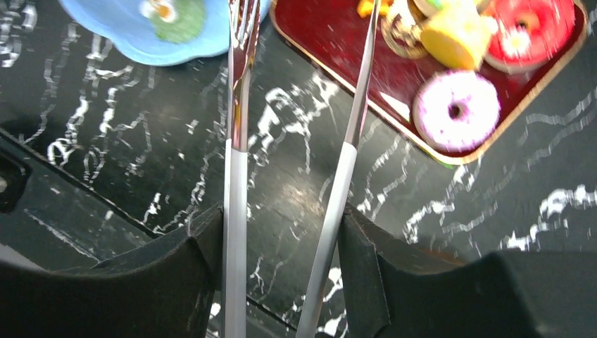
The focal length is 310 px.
Prompt: How far and in which direction is the donut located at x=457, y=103 from the gripper's fingertips? Give it as x, y, z in metres using camera axes x right, y down, z forward.
Response: [0.147, -0.078, 0.117]

